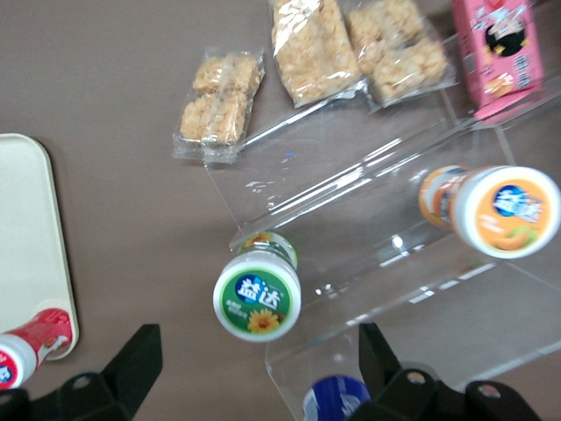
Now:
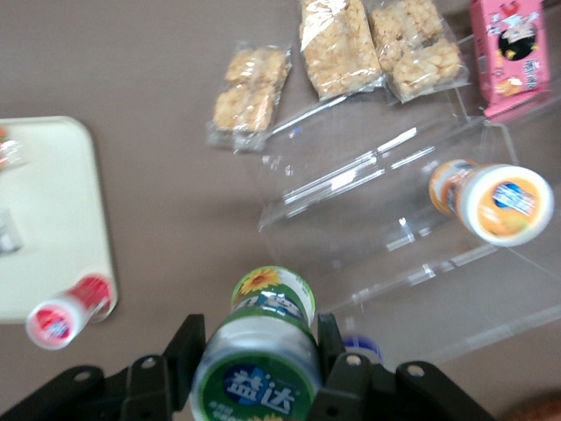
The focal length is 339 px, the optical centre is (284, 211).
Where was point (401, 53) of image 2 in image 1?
[381, 55]
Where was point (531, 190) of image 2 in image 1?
[537, 193]
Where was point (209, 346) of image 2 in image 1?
moved
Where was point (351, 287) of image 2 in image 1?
[340, 314]
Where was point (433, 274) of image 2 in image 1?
[430, 292]
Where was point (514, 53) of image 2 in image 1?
[502, 48]
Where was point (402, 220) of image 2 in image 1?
[394, 237]
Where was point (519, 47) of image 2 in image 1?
[508, 43]
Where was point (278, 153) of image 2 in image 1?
[252, 167]
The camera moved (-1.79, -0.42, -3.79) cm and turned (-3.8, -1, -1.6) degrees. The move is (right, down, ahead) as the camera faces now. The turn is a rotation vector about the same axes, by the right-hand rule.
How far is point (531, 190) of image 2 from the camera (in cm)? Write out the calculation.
Same point in image 1: (537, 193)
Lens distortion: small
With the camera's turn undone = (537, 193) rotated by (3.8, 1, 1.6) degrees = (548, 177)
Shift in x = 548 - 531 = 17 px
Pixels from centre = 548 - 284 = 264 px
Depth = (focal length * move right - pixels from centre * move ahead) / shift = (339 * (-1.79) - 264 * (-3.79)) / 17 = (-606.81 - (-1000.56)) / 17 = 393.75 / 17 = 23.2 cm
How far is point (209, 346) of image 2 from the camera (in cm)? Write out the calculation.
Same point in image 1: it moved, so can't triangulate
Estimated depth ≈ 13.3 cm
